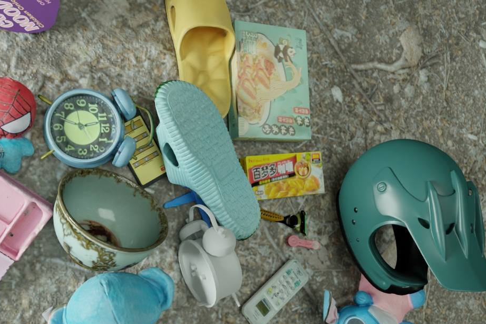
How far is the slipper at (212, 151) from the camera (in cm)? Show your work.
Edges: (172, 80), (239, 240)
True size across the line of sight ≈ 26.9 cm
Size in the image = √((239 - 172)² + (240 - 80)²) = 173 px
Focal length ≈ 490 px
Distance = focal length · true size / size in the image = 490 · 26.9 / 173 = 76.2 cm
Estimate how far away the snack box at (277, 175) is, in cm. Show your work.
Edges: (243, 169), (322, 163)
True size across the line of sight ≈ 13.7 cm
Size in the image = √((322 - 243)² + (169 - 163)²) = 79 px
Distance = focal length · true size / size in the image = 490 · 13.7 / 79 = 85.0 cm
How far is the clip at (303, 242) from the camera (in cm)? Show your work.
Edges: (286, 240), (320, 244)
True size across the line of sight ≈ 6.0 cm
Size in the image = √((320 - 286)² + (244 - 240)²) = 34 px
Distance = focal length · true size / size in the image = 490 · 6.0 / 34 = 86.5 cm
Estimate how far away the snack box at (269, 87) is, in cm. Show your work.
Edges: (268, 24), (268, 140)
True size across the line of sight ≈ 19.8 cm
Size in the image = 140 - 24 = 116 px
Distance = focal length · true size / size in the image = 490 · 19.8 / 116 = 83.6 cm
